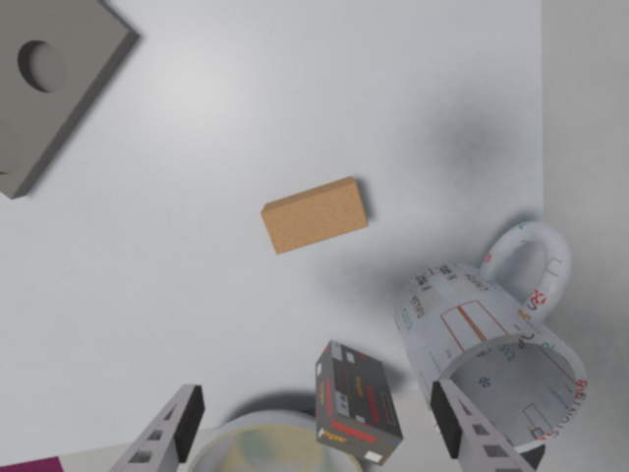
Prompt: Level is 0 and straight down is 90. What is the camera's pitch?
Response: roughly 71°

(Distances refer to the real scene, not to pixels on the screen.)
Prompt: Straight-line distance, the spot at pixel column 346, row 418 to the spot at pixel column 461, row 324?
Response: roughly 7 cm

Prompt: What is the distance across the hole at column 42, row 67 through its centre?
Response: roughly 2 cm

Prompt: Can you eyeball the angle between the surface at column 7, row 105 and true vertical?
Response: roughly 90°

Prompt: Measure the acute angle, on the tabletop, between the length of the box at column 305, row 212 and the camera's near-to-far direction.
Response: roughly 73°

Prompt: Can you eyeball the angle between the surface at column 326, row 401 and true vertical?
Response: roughly 0°

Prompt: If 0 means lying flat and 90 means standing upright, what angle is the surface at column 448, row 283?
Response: roughly 89°

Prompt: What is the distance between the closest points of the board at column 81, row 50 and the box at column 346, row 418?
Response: roughly 19 cm

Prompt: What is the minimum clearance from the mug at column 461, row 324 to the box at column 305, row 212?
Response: roughly 5 cm

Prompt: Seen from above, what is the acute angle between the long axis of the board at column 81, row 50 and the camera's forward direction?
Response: roughly 46°

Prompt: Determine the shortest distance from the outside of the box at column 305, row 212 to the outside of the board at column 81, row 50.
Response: roughly 10 cm

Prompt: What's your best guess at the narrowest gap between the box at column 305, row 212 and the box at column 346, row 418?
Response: roughly 8 cm

